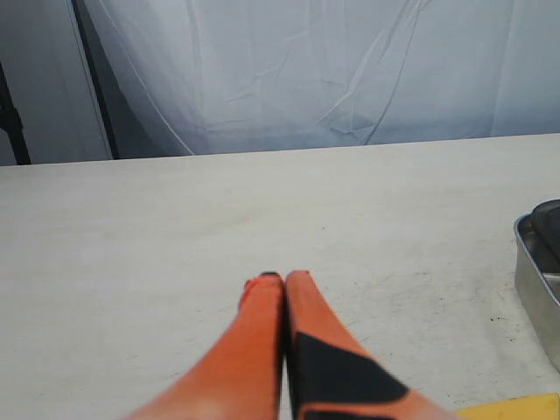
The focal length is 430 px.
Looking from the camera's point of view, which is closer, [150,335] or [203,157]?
[150,335]

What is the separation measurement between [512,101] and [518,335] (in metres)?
0.518

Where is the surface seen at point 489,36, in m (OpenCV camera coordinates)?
(0.335, -0.245, 0.690)

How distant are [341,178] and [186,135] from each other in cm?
31.5

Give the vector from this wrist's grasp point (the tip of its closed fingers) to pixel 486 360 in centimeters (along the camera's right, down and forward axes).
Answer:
(15.8, 9.9, 21.4)

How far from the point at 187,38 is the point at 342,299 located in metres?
0.483

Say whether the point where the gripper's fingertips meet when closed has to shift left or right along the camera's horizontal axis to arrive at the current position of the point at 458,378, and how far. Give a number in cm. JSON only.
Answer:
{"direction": "right", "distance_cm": 13.1}

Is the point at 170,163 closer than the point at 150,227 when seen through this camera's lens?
No

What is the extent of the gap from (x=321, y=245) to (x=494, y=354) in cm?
19.3

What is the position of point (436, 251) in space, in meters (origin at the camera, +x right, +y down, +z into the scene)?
(0.165, 0.064, 0.454)

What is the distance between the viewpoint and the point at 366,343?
1.158 ft

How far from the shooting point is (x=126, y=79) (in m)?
0.754

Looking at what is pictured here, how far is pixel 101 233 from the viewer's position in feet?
1.693

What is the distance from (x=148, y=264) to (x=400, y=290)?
0.258 meters

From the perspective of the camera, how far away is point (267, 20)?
667mm

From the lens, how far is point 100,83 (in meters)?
0.767

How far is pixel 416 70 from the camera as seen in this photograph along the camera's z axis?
2.343ft

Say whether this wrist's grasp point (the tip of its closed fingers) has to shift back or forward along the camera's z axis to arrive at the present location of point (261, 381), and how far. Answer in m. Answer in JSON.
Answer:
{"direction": "back", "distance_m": 0.052}

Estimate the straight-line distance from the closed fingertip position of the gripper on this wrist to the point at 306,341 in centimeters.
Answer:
3.9

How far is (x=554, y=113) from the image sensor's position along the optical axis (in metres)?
0.757

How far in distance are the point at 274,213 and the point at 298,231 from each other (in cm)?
5.0

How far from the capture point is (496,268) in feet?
1.400

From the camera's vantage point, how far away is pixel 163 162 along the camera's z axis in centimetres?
68.7

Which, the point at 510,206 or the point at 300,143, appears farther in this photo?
the point at 300,143

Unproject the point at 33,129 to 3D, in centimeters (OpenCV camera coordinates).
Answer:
(-44.8, -11.1, 79.6)

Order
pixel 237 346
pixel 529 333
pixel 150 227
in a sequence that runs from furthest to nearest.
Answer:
pixel 150 227
pixel 529 333
pixel 237 346

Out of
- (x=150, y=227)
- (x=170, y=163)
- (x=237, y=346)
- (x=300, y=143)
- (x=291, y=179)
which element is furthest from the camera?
(x=300, y=143)
